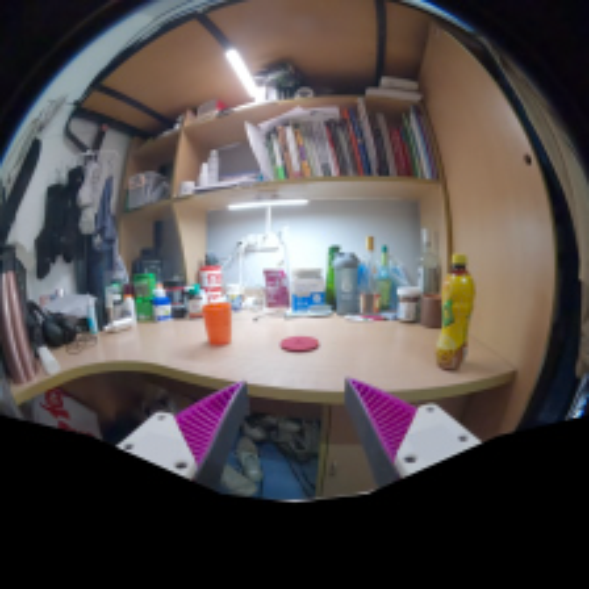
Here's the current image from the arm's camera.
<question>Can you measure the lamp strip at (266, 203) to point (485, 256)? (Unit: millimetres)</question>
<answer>728 millimeters.</answer>
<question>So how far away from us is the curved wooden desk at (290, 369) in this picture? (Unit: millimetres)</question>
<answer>407 millimeters.</answer>
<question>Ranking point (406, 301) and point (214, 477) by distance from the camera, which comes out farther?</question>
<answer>Point (406, 301).</answer>
